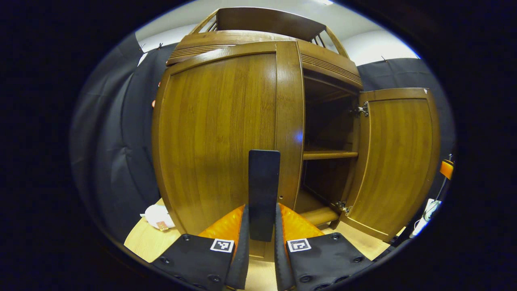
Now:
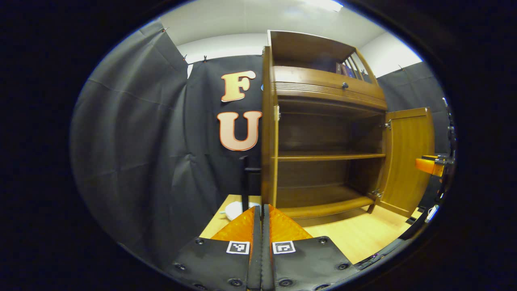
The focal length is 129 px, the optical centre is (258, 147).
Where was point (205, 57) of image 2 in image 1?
[160, 44]
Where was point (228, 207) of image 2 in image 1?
[148, 210]
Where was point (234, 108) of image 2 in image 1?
hidden
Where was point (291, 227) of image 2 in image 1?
on the gripper
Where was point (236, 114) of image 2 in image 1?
hidden
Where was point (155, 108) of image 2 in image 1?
[98, 100]
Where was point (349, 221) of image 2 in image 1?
hidden
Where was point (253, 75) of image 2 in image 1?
hidden
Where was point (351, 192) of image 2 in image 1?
[306, 199]
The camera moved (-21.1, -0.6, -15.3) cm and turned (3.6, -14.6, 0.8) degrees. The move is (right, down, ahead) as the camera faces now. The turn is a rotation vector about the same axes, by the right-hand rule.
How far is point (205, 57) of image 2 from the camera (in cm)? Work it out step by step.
Same point in image 1: (160, 44)
Lens distortion: too large to triangulate
Depth by eye ≈ 91.5 cm
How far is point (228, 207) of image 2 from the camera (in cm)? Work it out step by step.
Same point in image 1: (148, 210)
Lens distortion: too large to triangulate
Depth by eye ≈ 54.2 cm
